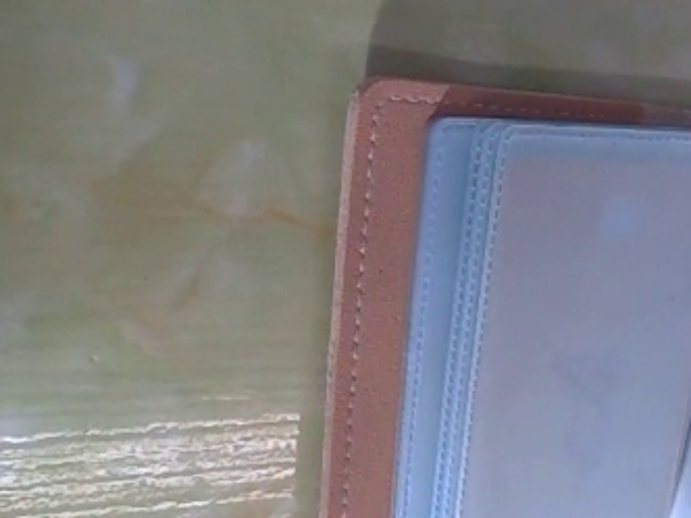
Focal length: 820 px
Out of the surface at (x=240, y=483) and the surface at (x=17, y=69), which is closer in? The surface at (x=17, y=69)
Where along the depth axis is the surface at (x=373, y=221), counting from the camera? 13.0 centimeters
What is the true 3D distance from the surface at (x=240, y=483) to the surface at (x=652, y=242)? 8.4 centimeters
What is the distance between the surface at (x=552, y=61) and the surface at (x=381, y=34), measured point to point? 3.3 centimeters
